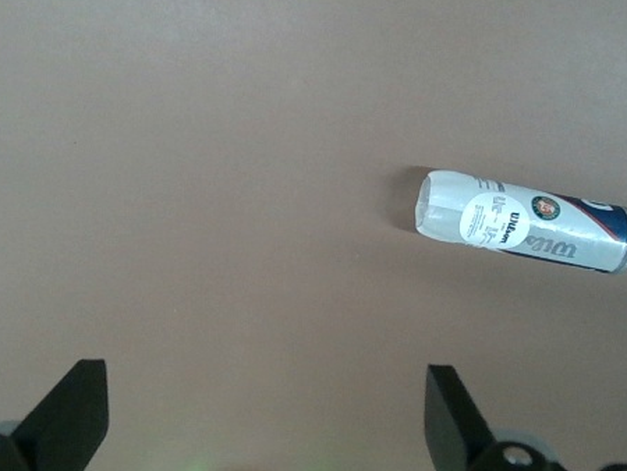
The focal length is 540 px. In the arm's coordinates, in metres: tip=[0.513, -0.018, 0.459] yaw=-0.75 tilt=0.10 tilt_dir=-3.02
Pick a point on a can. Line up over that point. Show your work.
Can: pixel (466, 209)
Going straight down, the gripper lands at: (319, 177)
Error right in the image ≈ 0.151 m
Error up in the image ≈ -0.024 m
Image right, in the arm's axes = (cos(yaw), sin(yaw)) = (cos(-0.75), sin(-0.75)) = (0.732, -0.682)
Image up, in the arm's axes = (-sin(yaw), cos(yaw)) = (0.682, 0.732)
Move = error right · image right + error up · image up = 0.151 · (0.732, -0.682) + (-0.024) · (0.682, 0.732) = (0.094, -0.121) m
Goal = tip + move = (0.513, -0.018) + (0.094, -0.121) = (0.607, -0.139) m
Distance to move = √(0.094² + (-0.121)²) = 0.153 m
Lined up before the move (within 0.02 m)? 0.153 ≥ 0.02, so no
